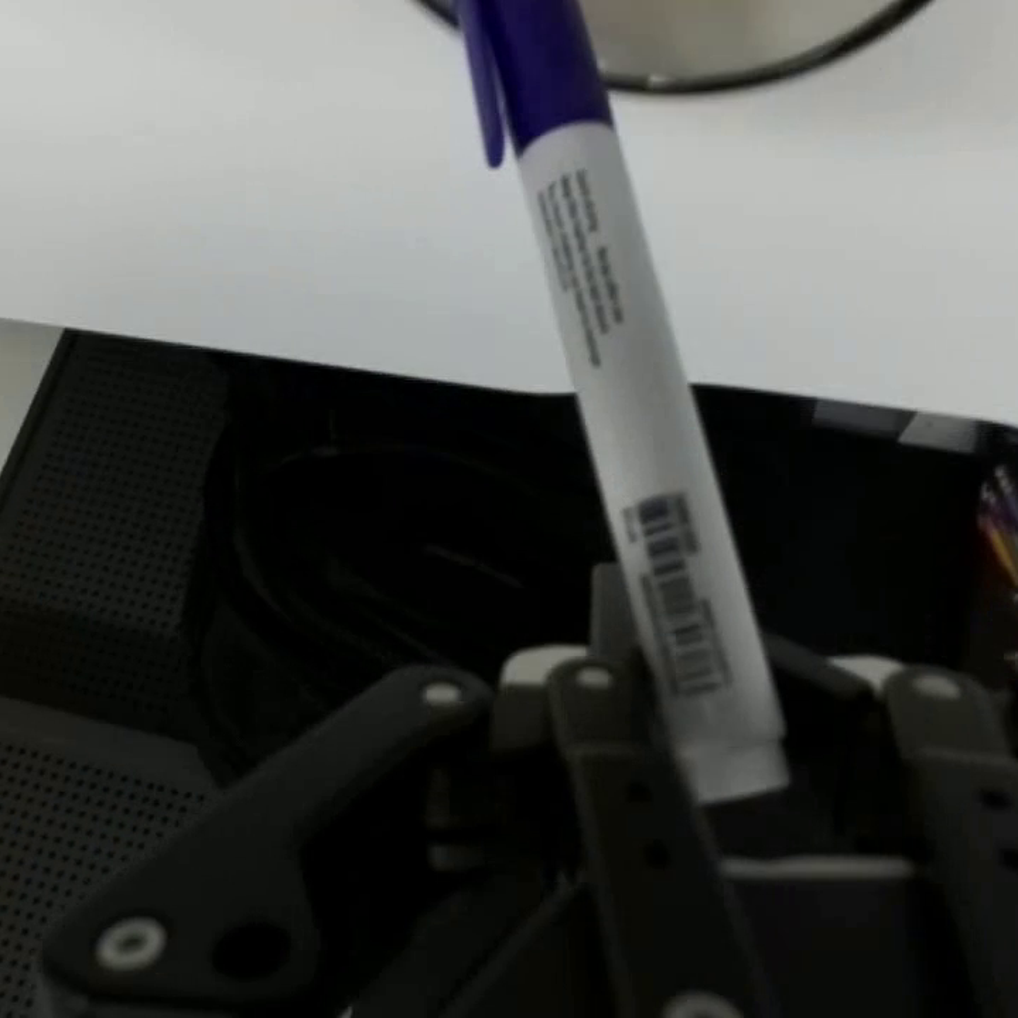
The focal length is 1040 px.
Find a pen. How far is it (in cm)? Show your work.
Position in the image: (540, 94)
Opposite edges: (579, 405), (683, 376)
Apparent span = √((683 − 579)² + (405 − 376)²) = 108 px
Physical span ≈ 1.5 cm
Distance = focal length × physical span ÷ apparent span = 1040 × 1.5 ÷ 108 = 14.4 cm
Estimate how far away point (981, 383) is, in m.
0.381
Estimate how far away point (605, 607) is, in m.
0.151
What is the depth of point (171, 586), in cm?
79.3
